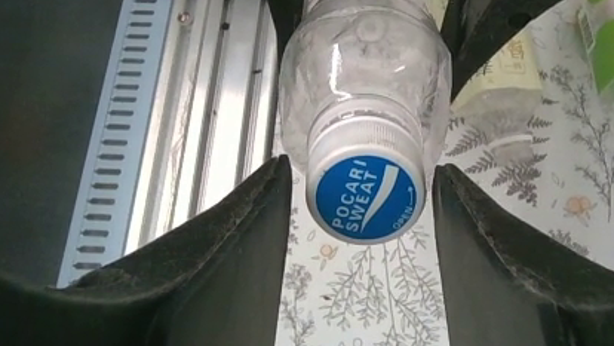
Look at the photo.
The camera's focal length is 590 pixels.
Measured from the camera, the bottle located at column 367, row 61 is 16.9 cm away.
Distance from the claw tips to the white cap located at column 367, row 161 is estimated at 1.5 cm.
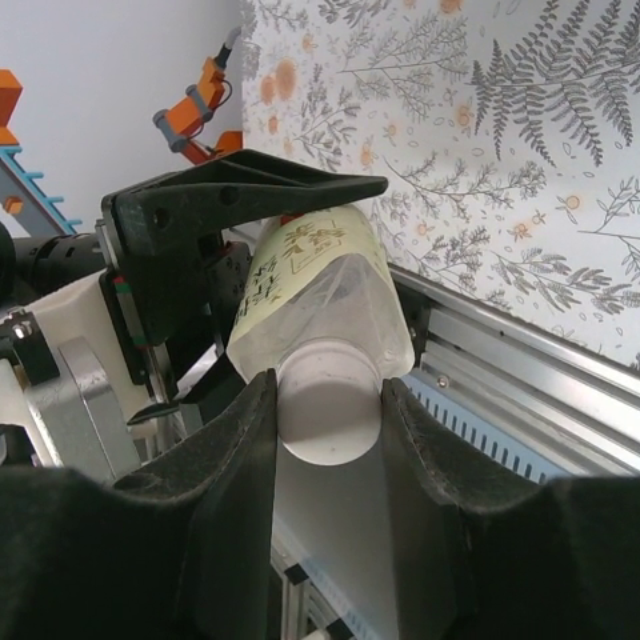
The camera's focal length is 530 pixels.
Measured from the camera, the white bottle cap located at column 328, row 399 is 13.6 cm away.
